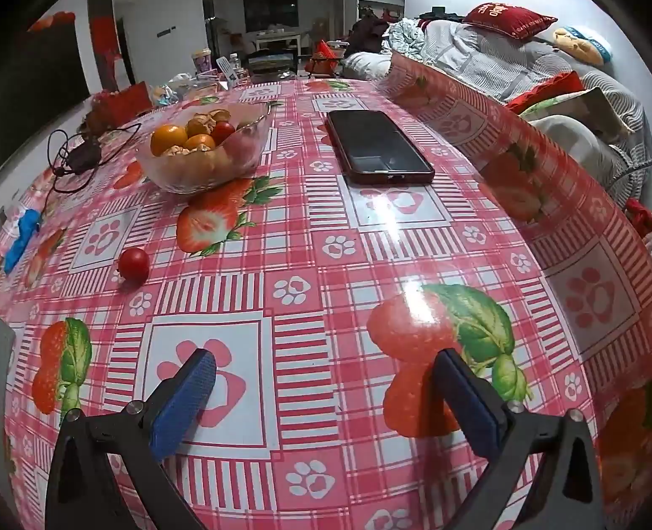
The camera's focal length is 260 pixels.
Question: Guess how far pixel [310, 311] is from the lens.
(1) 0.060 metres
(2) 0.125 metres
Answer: (2)

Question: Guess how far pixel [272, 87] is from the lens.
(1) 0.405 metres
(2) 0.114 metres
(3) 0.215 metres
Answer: (1)

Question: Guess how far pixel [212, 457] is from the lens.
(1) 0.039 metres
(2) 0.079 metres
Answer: (2)

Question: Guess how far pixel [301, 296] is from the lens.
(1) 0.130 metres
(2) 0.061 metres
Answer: (1)

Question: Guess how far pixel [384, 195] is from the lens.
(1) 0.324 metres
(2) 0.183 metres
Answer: (2)

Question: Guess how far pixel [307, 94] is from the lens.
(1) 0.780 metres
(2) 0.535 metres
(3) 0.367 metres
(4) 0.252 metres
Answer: (3)

